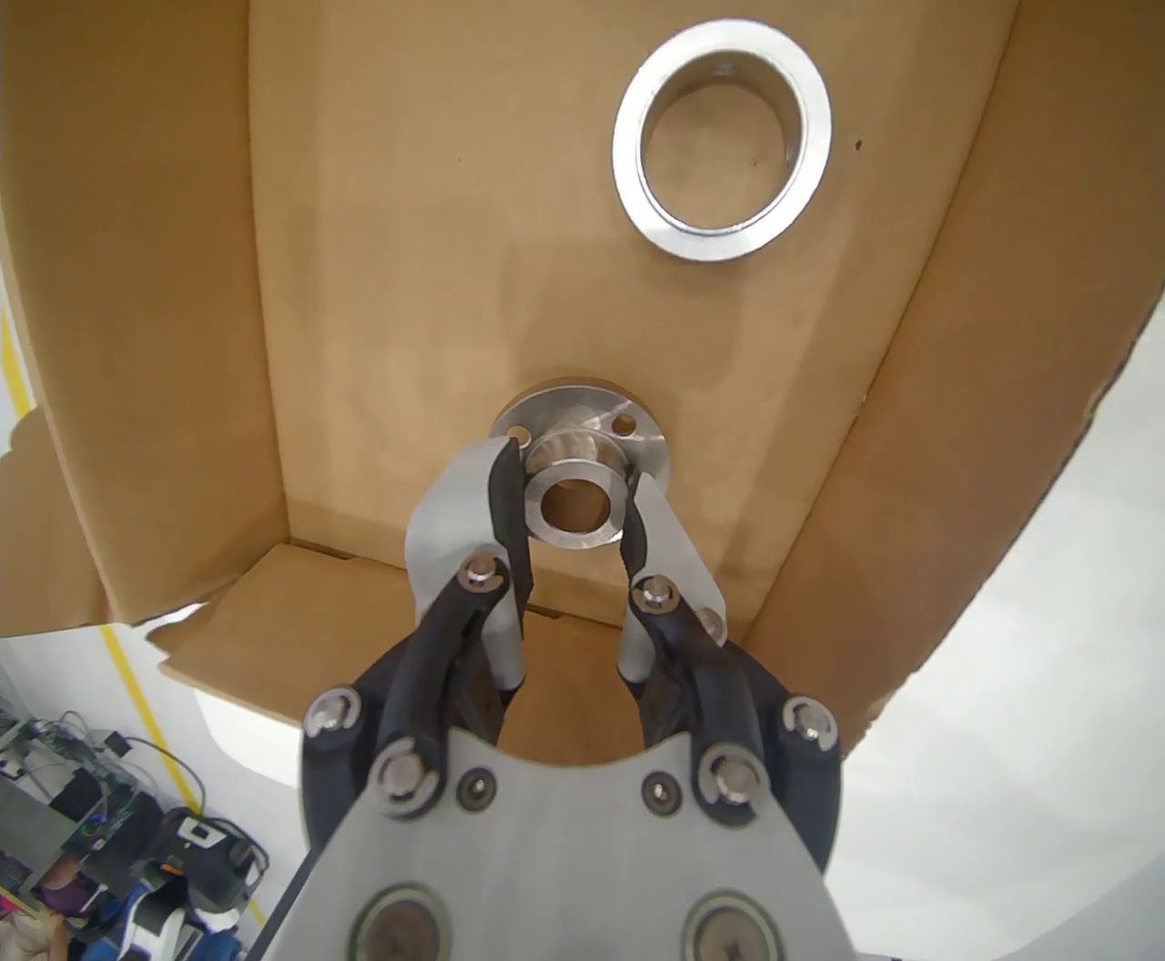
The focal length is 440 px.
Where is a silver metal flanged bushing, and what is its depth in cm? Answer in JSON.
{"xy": [750, 55], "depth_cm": 9.0}
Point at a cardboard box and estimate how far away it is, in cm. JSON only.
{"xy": [297, 241], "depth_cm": 14.0}
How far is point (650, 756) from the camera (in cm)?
6.3
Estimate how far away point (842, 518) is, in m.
0.12
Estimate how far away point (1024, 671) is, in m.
0.16
